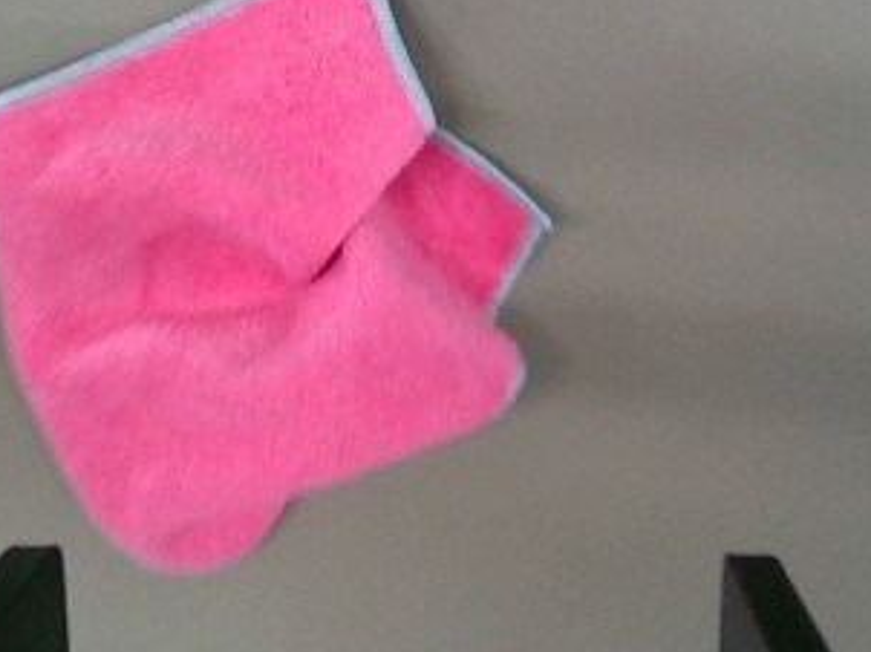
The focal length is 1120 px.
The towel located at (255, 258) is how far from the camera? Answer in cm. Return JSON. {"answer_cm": 38.8}
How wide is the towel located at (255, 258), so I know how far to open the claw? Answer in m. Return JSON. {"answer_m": 0.177}
